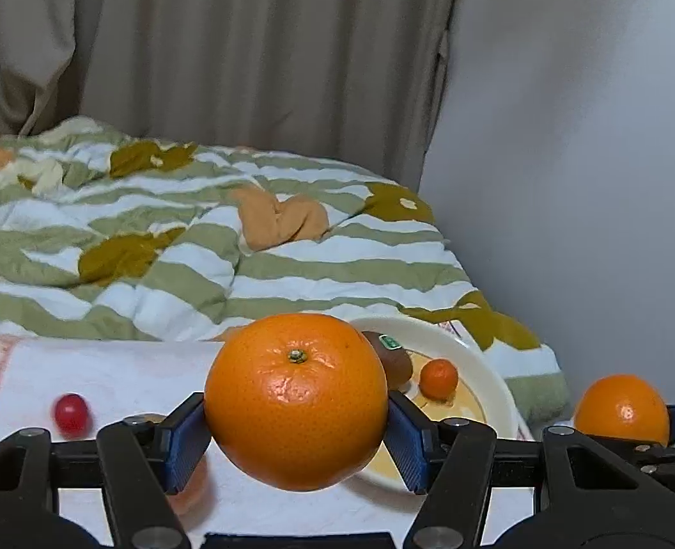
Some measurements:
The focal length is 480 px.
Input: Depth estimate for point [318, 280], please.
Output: 88.4 centimeters.
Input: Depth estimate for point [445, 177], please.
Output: 136.1 centimeters.
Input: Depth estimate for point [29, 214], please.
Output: 79.4 centimeters.
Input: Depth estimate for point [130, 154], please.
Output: 112.1 centimeters.
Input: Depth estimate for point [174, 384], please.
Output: 37.6 centimeters.
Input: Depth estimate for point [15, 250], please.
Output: 70.3 centimeters.
